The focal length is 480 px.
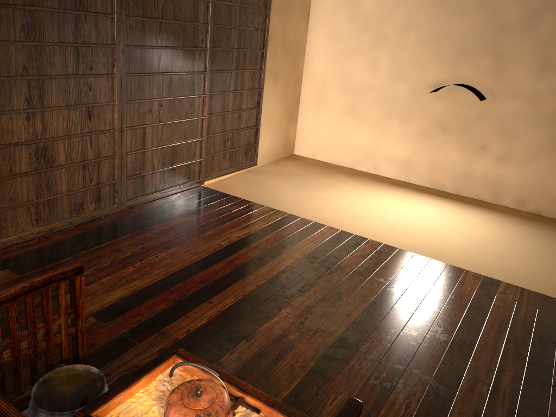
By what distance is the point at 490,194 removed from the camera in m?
4.85

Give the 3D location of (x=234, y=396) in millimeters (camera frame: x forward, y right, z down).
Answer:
(1585, -142, 665)

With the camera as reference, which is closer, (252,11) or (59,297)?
(59,297)

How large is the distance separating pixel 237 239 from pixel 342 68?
9.26ft

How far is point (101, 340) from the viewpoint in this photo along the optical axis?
7.23ft

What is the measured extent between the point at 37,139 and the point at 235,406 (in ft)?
7.22

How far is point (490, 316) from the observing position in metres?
2.74

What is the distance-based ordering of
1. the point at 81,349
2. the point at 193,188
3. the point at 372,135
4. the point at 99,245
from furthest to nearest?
the point at 372,135 > the point at 193,188 > the point at 99,245 > the point at 81,349

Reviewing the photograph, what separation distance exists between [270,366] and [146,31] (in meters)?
2.51

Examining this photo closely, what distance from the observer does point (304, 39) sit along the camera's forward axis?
216 inches

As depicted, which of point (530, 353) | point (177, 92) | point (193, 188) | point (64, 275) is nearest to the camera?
point (64, 275)

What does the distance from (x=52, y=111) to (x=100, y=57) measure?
490 millimetres

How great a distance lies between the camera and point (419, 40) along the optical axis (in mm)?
4868

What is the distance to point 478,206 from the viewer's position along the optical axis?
4.73m

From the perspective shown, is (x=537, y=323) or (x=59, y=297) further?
(x=537, y=323)

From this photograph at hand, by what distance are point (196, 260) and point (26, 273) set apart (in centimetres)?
95

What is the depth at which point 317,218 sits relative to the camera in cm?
406

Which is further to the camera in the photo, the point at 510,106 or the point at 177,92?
the point at 510,106

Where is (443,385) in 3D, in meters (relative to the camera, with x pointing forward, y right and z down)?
(2.14, 0.74, 0.85)

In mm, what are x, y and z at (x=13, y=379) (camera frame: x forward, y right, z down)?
(1736, -953, 668)

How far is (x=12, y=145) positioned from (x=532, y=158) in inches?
171

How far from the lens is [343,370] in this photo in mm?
2173

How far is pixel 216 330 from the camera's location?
2362 mm
